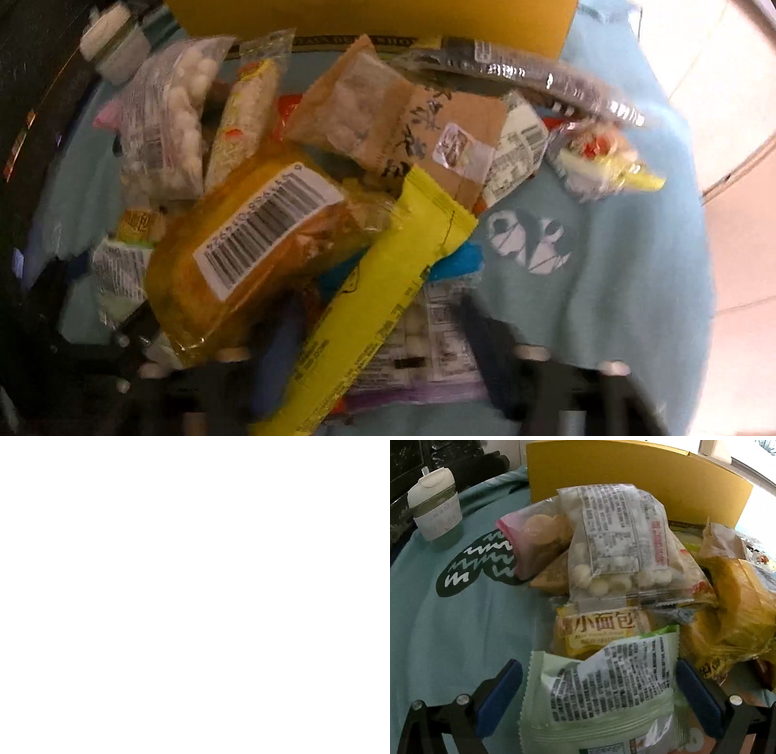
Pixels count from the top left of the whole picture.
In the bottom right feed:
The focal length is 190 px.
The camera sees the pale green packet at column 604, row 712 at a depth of 7 centimetres.
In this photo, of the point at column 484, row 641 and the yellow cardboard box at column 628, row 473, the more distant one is the yellow cardboard box at column 628, row 473.
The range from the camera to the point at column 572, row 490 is 13 centimetres.
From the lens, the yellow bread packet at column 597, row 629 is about 10 centimetres away.
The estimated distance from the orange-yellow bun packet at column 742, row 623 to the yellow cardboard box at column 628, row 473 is 20 centimetres.
